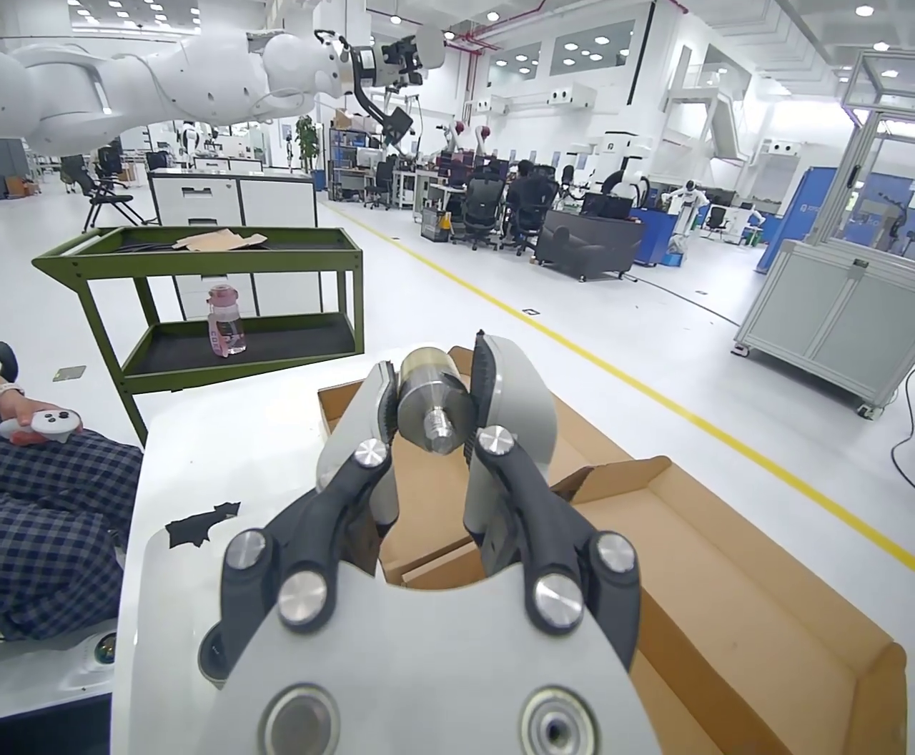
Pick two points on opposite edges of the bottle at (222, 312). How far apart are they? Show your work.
Actual size ≈ 21.7 cm
Opposite edges: (218, 284), (230, 354)
Size in pixels = √((230 − 218)² + (354 − 284)²) = 71 px
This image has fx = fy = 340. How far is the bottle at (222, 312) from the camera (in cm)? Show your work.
Distance = focal length × actual size / size in pixels = 340 × 21.7 / 71 = 103.9 cm
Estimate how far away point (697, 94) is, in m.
3.963
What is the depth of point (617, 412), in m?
1.709
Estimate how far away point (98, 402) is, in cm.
133.9
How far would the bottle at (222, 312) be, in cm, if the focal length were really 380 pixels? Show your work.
Distance = focal length × actual size / size in pixels = 380 × 21.7 / 71 = 116.1 cm
